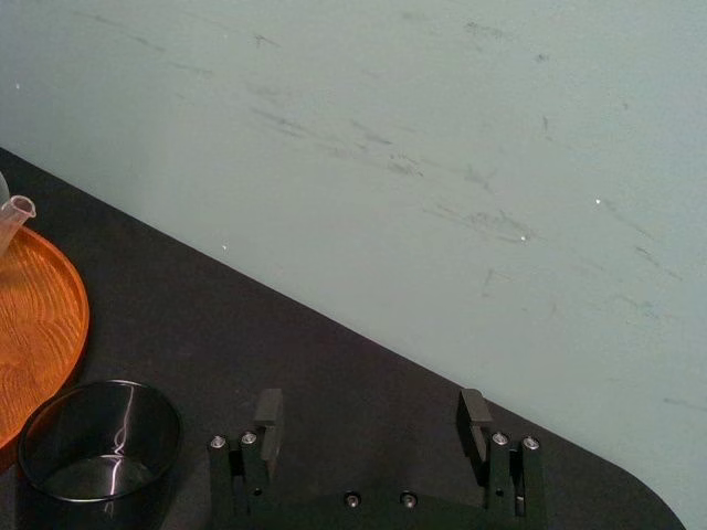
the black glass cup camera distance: 24.0 cm
